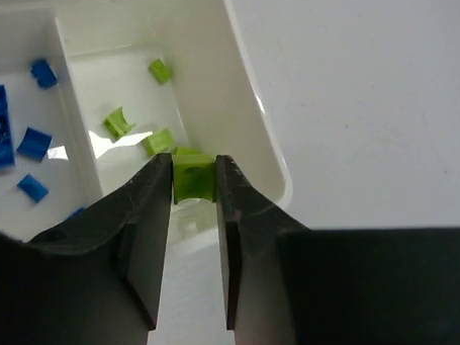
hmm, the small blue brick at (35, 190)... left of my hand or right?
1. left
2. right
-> 1
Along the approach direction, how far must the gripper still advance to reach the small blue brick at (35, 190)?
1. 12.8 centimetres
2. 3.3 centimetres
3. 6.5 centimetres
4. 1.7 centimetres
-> 2
